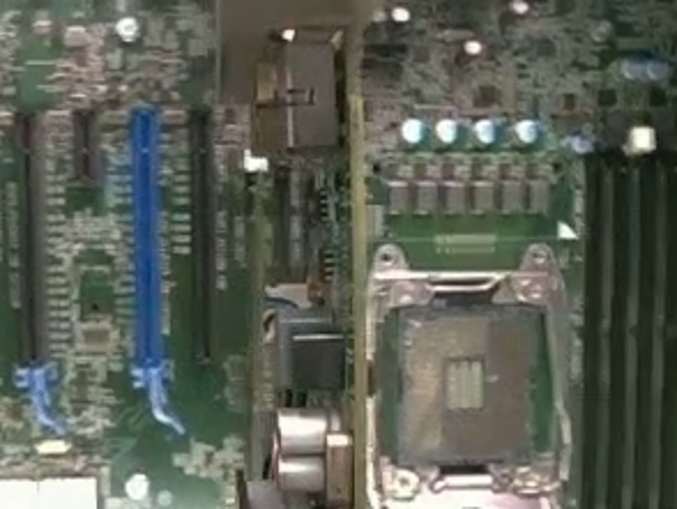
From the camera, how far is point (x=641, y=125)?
Roughly 34.3 cm.

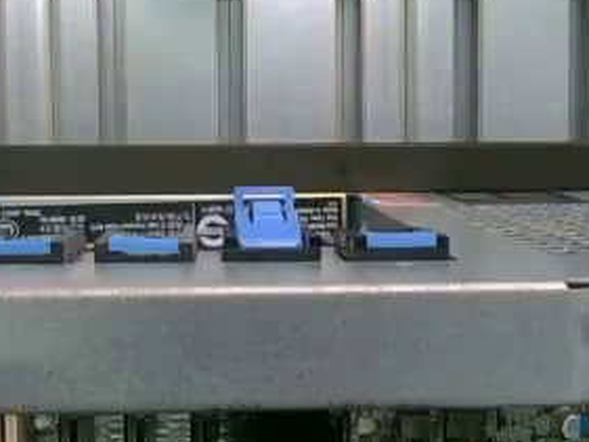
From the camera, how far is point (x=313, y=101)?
Roughly 27.6 cm.

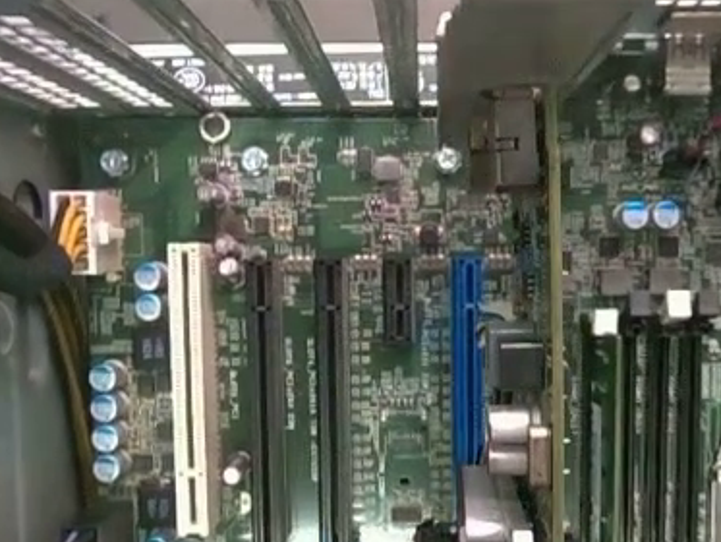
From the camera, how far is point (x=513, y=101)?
Roughly 12.5 cm.

